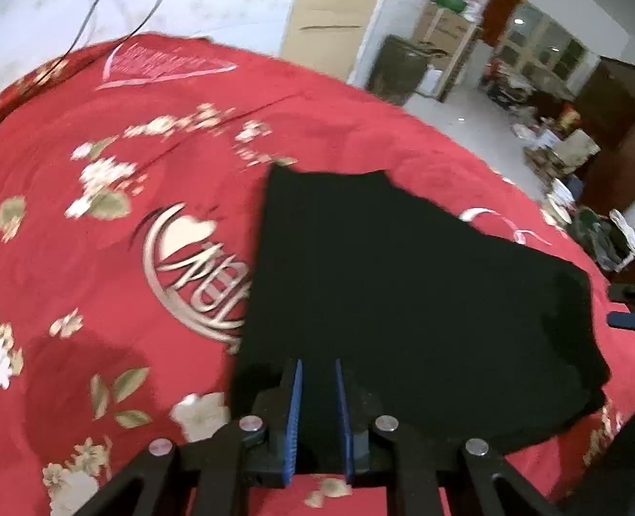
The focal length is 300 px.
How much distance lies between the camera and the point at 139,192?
0.641ft

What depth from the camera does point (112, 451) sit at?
102 millimetres

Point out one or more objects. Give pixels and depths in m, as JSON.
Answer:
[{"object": "smooth red printed bedspread", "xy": [80, 294], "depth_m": 0.142}, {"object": "pants", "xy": [407, 304], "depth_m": 0.194}, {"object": "red floral cloth", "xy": [80, 256], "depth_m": 0.155}]

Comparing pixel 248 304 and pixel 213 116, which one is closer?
pixel 248 304

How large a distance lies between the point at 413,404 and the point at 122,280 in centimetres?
19.4

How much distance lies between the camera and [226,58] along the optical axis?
421mm

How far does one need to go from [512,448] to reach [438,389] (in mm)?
90

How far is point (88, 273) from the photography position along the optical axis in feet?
0.49

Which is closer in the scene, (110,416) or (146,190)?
(110,416)

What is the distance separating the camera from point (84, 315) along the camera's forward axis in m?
0.14

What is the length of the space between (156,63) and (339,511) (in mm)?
536

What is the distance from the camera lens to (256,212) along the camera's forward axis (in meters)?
0.21

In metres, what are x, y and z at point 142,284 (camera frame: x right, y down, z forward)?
(-0.107, 0.014, 0.159)

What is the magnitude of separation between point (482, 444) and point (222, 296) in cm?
15.4

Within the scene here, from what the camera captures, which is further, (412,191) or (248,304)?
(412,191)

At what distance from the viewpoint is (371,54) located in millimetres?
1494

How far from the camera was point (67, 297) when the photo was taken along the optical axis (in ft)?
0.45

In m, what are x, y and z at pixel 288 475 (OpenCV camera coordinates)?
(-0.007, 0.055, 0.060)
